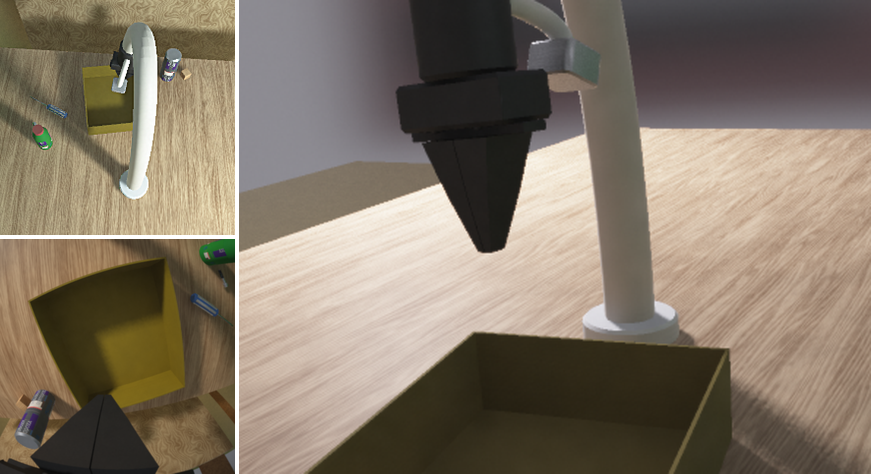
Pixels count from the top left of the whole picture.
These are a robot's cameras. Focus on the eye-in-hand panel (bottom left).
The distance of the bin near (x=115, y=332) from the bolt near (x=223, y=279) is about 0.269 meters.
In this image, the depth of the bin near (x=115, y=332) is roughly 0.257 meters.
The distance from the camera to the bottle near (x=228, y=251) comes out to 0.134 meters.
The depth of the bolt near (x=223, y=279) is 0.218 meters.
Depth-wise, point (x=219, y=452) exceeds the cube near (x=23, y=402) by 0.119 meters.
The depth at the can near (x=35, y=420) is 0.213 meters.
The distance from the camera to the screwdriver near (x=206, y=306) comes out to 0.231 meters.
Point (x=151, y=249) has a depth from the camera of 0.200 meters.
